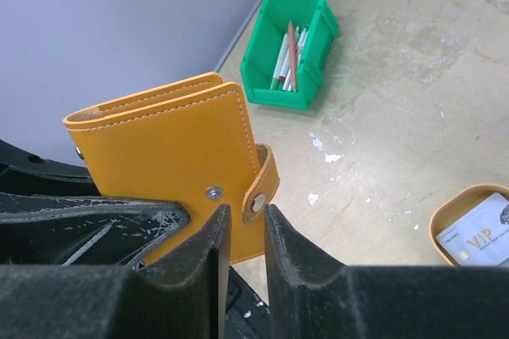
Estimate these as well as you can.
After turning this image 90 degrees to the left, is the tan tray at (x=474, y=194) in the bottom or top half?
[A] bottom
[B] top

[B]

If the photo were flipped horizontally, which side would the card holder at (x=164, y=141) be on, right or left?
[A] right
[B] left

[A]

